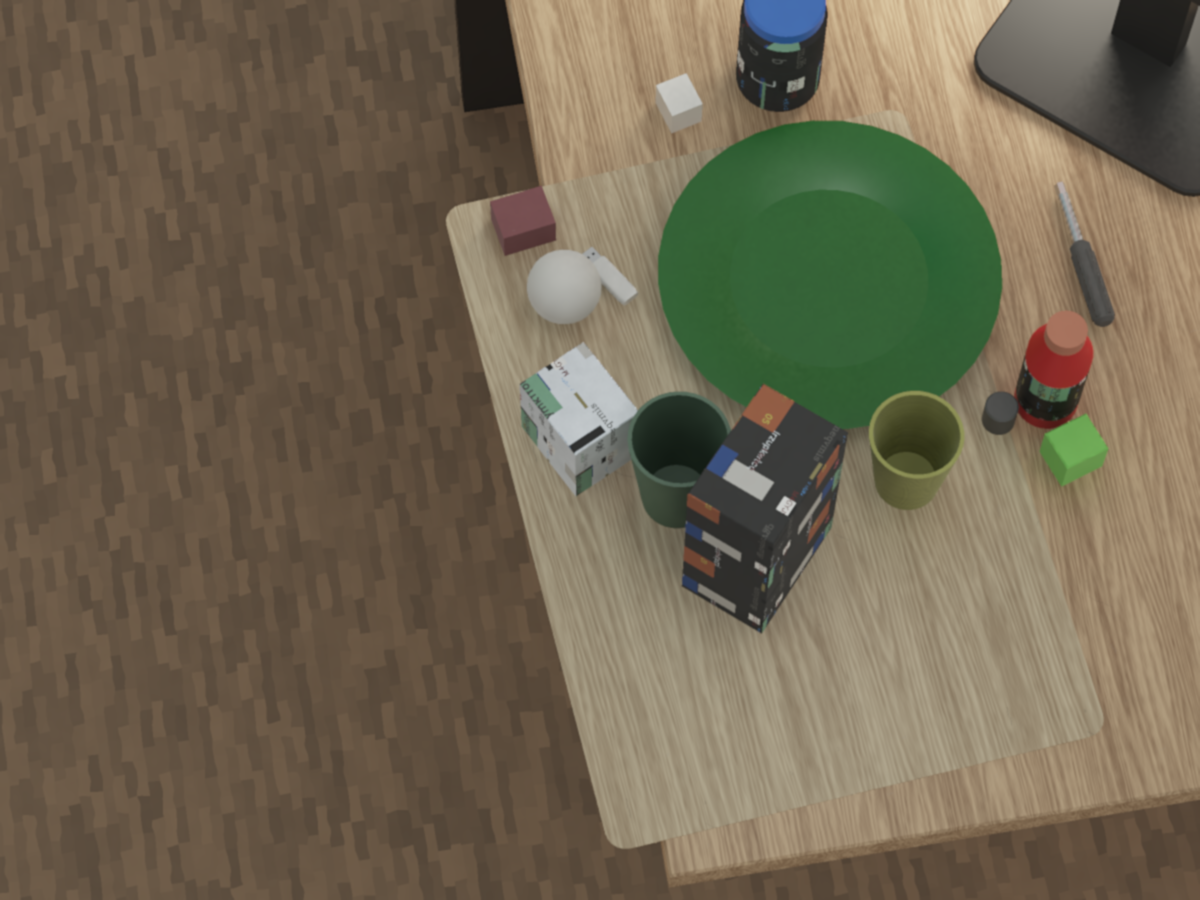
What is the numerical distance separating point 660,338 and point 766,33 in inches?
9.64

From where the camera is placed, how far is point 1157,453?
8.182 ft

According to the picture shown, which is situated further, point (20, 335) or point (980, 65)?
point (20, 335)

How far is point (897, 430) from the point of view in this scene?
2458mm

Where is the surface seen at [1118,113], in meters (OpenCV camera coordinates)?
(0.407, -0.264, 2.599)

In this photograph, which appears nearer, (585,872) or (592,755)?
(592,755)

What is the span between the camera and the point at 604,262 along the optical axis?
2.55 meters

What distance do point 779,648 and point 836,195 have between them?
1.236 ft

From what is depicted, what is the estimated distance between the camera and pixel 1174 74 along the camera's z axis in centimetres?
261.3

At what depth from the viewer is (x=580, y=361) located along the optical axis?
7.990 ft

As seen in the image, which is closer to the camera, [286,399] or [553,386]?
[553,386]

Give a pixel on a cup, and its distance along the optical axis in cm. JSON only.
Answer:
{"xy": [913, 447], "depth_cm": 248.2}

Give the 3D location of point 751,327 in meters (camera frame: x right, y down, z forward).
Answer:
(0.116, -0.094, 2.530)

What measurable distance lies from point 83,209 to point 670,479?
1.21 metres

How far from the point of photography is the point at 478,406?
3.40 meters

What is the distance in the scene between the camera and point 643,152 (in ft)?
8.52

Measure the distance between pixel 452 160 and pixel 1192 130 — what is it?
1.12m

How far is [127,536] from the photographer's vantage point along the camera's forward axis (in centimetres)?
334.7
